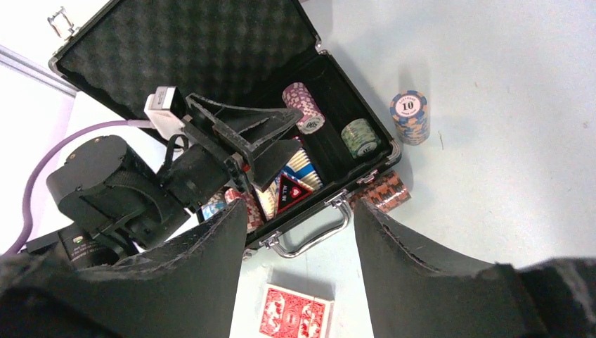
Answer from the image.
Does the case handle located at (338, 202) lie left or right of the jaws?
right
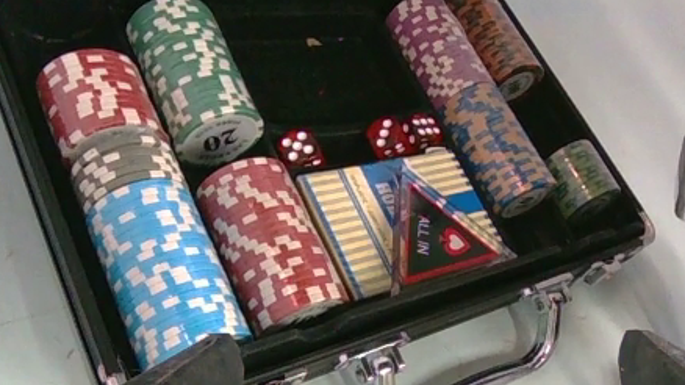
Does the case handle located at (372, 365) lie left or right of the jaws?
left
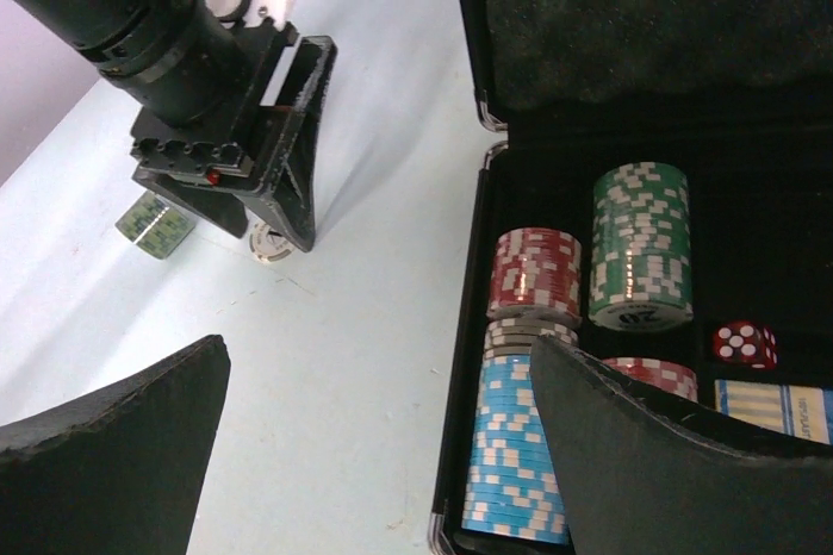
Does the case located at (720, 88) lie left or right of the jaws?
right
